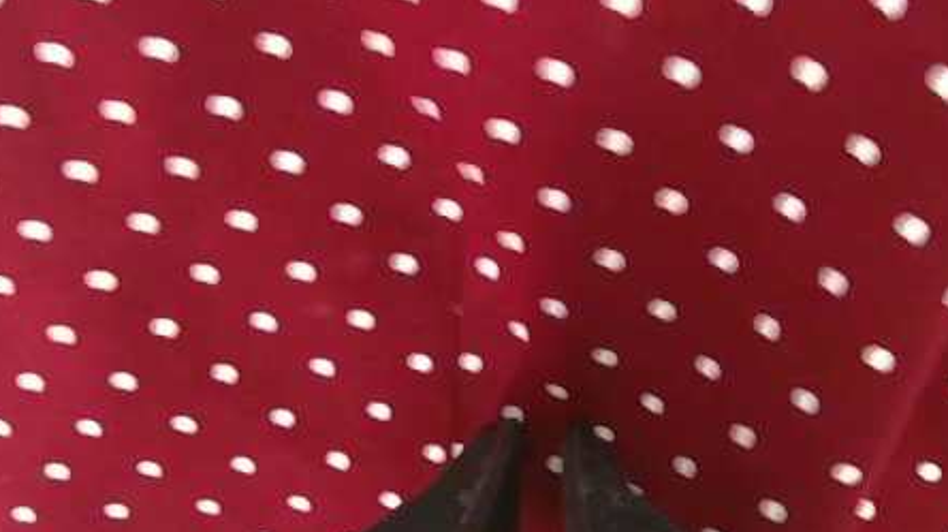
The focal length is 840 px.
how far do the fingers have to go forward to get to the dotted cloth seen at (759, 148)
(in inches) I'd say 0.6 in.
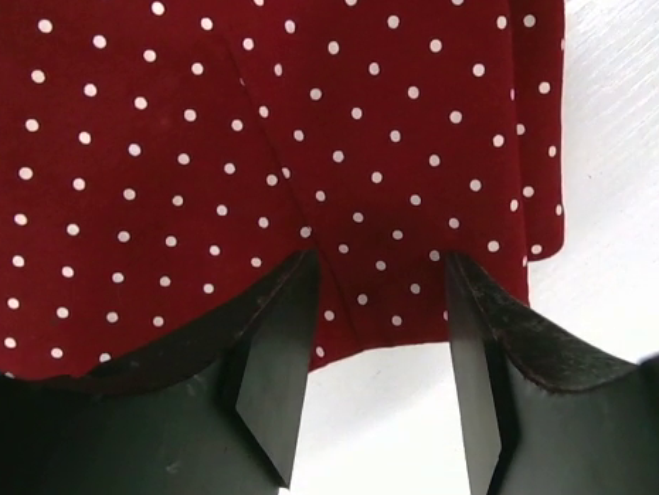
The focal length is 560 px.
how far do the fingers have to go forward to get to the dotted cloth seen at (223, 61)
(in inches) I'd say 1.6 in.
